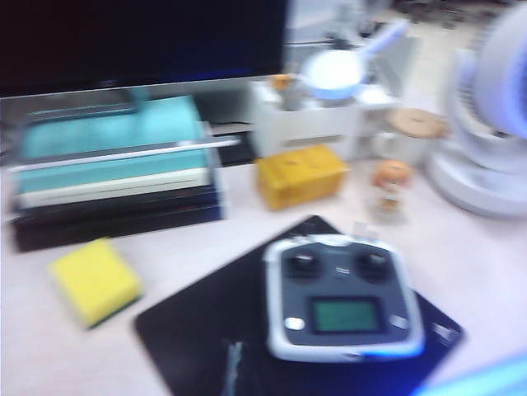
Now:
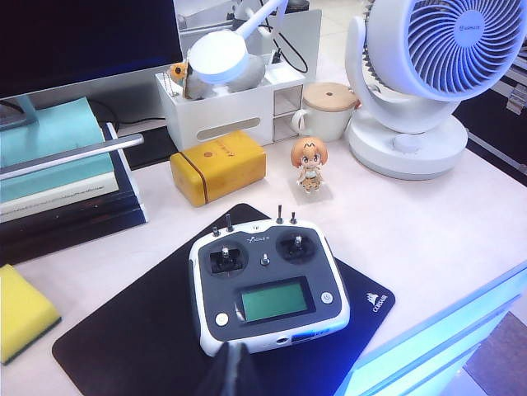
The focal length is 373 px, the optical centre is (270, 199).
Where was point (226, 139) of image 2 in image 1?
[310, 150]
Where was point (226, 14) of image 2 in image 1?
[322, 32]
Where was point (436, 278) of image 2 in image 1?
[513, 324]
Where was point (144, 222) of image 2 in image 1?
[224, 218]
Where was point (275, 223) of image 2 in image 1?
[352, 239]
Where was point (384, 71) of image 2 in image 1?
[486, 106]
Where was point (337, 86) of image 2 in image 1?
[423, 113]
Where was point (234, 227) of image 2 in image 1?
[312, 237]
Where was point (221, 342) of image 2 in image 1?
[291, 346]
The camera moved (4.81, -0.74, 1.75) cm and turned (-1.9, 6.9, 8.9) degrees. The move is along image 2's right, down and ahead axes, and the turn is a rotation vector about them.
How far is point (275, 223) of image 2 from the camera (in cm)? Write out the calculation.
Same point in image 1: (352, 239)
Lens distortion: small
Without the rotation = (352, 239) rotated by (1.9, -6.9, -8.9) degrees = (310, 216)
Parallax in x = 310 - 275 = 35 px
Pixels from centre = 310 - 270 = 40 px
Depth = (focal length * move right - pixels from centre * move ahead) / parallax = (373 * 4.81 - 40 * 1.75) / 35 = (1794.13 - 70) / 35 = 1724.13 / 35 = 49.3 cm
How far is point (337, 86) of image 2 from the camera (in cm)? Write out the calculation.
Same point in image 1: (423, 113)
Lens distortion: small
Without the rotation = (423, 113) rotated by (1.9, -6.9, -8.9) degrees = (359, 85)
Parallax in x = 359 - 337 = 22 px
Pixels from centre = 359 - 270 = 89 px
Depth = (focal length * move right - pixels from centre * move ahead) / parallax = (373 * 4.81 - 89 * 1.75) / 22 = (1794.13 - 155.75) / 22 = 1638.38 / 22 = 74.5 cm
